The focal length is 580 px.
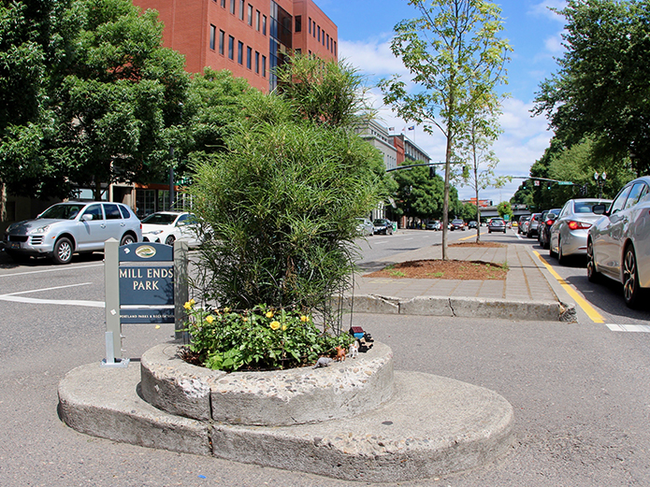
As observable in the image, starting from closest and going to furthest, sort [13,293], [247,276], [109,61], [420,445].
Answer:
[420,445]
[247,276]
[13,293]
[109,61]

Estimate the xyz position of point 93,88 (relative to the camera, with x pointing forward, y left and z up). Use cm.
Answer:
(1983, 795, 534)

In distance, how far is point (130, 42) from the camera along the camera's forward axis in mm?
22044

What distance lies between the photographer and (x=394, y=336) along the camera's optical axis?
20.1ft

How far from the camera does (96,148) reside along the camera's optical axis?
19847mm

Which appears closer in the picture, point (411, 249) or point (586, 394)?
point (586, 394)

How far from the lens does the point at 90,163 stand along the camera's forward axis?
20.4 metres

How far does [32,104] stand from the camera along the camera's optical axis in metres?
15.1

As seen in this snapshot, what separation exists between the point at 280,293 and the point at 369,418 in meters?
1.05

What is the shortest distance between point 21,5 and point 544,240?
1859cm

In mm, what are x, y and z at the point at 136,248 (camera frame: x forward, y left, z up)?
(4542, 1493, -37)

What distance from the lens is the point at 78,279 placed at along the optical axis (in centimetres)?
1220

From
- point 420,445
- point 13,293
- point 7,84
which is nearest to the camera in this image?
point 420,445

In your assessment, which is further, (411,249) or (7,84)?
(411,249)

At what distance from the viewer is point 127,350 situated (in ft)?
18.2

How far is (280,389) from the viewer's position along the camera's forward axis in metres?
3.14

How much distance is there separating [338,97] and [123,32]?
20126mm

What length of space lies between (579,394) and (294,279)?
222cm

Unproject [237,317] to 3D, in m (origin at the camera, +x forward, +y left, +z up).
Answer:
(3.69, 0.56, -0.47)

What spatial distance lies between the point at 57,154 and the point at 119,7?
24.9 feet

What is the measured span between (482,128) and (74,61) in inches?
514

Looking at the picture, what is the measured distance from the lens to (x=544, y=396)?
13.6 feet
